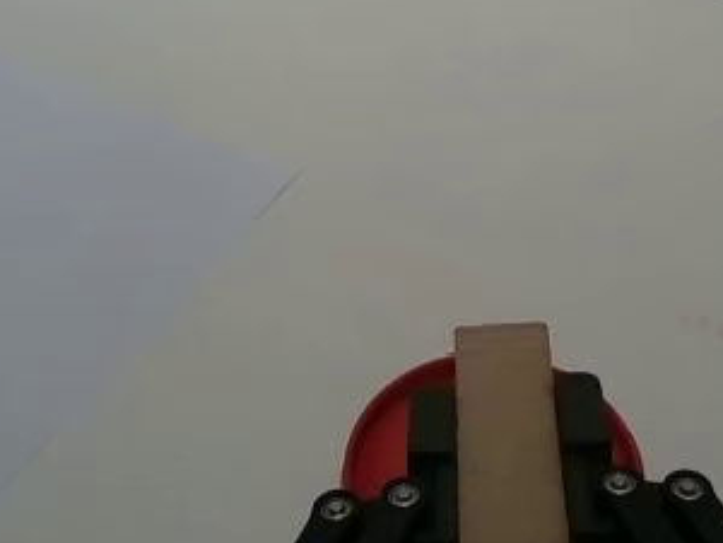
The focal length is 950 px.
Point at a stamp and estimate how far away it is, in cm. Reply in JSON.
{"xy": [507, 462], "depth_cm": 15.1}
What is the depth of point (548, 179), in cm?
29.1
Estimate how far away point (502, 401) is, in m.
0.158
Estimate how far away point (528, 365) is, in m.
0.163
